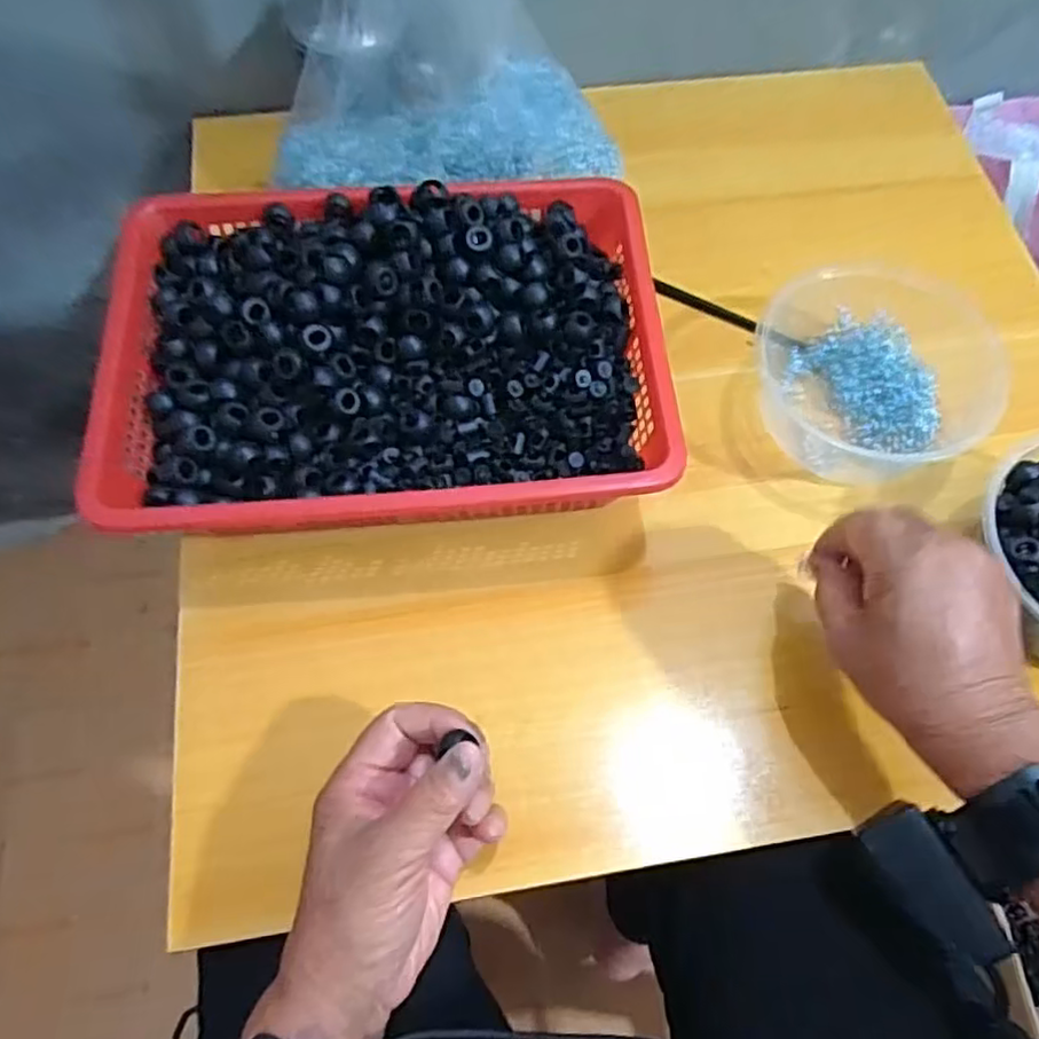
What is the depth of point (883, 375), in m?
0.431
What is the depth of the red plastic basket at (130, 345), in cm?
42.8
